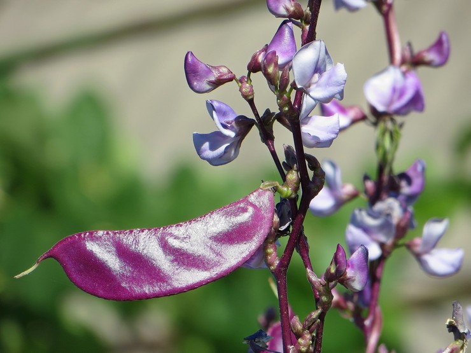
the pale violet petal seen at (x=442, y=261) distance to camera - 36.6 centimeters.
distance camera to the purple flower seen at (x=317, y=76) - 28.1 centimeters.
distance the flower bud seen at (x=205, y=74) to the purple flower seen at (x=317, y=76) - 3.5 centimeters.
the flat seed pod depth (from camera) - 28.3 centimeters.
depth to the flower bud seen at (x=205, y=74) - 29.6 centimeters.
